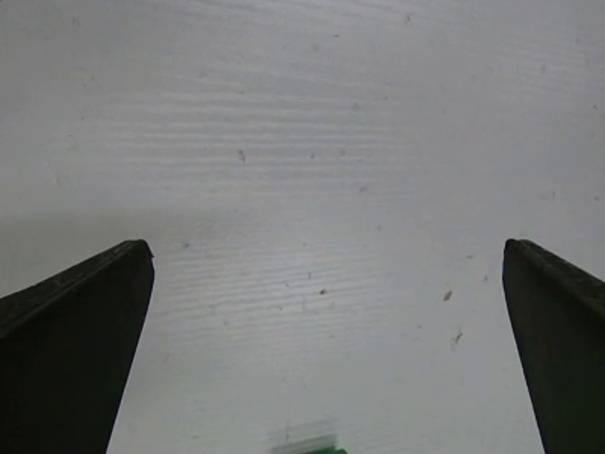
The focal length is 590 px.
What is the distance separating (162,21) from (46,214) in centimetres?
7.7

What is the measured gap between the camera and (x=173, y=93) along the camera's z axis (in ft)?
0.698

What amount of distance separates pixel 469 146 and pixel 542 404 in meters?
0.170

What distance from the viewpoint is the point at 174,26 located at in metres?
0.206

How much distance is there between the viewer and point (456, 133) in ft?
0.876

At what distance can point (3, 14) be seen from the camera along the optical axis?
186 mm

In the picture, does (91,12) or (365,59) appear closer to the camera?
(91,12)

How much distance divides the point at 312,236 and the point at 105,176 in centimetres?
8.7

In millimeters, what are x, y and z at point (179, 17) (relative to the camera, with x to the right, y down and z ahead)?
(-43, -73, 205)

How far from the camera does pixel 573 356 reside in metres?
0.103

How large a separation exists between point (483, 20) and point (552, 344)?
0.185m

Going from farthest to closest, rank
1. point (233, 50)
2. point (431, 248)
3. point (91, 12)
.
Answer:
point (431, 248) > point (233, 50) > point (91, 12)

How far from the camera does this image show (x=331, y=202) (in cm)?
25.2

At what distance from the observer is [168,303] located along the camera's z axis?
0.777 ft

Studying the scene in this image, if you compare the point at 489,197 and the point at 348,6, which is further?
the point at 489,197

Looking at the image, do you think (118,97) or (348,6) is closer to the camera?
(118,97)

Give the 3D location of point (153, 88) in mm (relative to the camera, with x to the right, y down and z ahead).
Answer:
(-52, -49, 210)

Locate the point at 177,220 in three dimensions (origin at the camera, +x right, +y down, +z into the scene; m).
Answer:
(-0.047, -0.003, 0.228)

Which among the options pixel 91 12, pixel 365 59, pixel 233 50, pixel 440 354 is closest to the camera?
pixel 91 12

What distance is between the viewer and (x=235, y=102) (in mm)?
223

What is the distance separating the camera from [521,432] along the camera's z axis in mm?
350

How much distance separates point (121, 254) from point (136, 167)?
85 millimetres

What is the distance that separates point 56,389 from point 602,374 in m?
0.092
